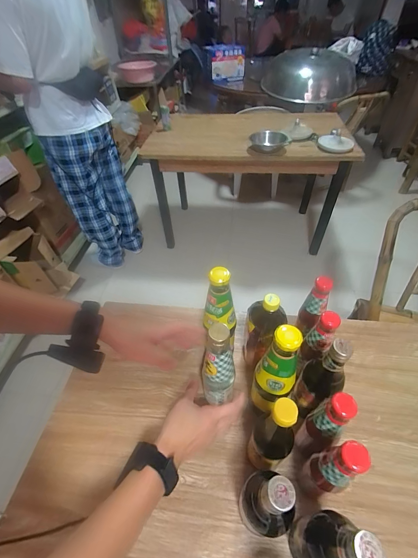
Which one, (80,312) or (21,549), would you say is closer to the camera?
(80,312)

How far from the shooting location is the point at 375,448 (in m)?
0.507

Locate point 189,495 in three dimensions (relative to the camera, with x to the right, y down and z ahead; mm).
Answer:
(-34, 375, 474)

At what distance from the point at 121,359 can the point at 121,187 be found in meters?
1.220

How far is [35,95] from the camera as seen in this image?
1.064m

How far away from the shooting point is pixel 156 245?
2545mm

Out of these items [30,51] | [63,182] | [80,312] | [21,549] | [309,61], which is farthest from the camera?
[309,61]

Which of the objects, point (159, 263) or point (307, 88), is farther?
point (159, 263)

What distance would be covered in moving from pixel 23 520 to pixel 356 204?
2.902 meters

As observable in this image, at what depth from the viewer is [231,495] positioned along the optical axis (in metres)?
0.473

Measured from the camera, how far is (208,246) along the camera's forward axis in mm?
2507

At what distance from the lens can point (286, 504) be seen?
27.8 centimetres

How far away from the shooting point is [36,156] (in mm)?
1532

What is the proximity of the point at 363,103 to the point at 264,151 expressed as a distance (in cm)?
102.8

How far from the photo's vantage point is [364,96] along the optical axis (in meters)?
1.745

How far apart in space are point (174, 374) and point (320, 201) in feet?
7.221

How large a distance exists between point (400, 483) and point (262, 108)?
1990mm

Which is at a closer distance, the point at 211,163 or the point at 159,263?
the point at 211,163

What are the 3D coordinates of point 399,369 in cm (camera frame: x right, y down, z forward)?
(42.6, 20.0, 60.4)

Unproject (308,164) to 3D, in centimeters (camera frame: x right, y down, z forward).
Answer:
(52.1, -60.6, 139.9)

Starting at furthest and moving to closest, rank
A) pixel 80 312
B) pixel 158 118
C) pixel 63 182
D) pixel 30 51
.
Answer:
pixel 158 118 > pixel 63 182 > pixel 30 51 > pixel 80 312

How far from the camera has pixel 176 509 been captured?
1.514 ft

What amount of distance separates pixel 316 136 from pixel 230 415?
4.912ft
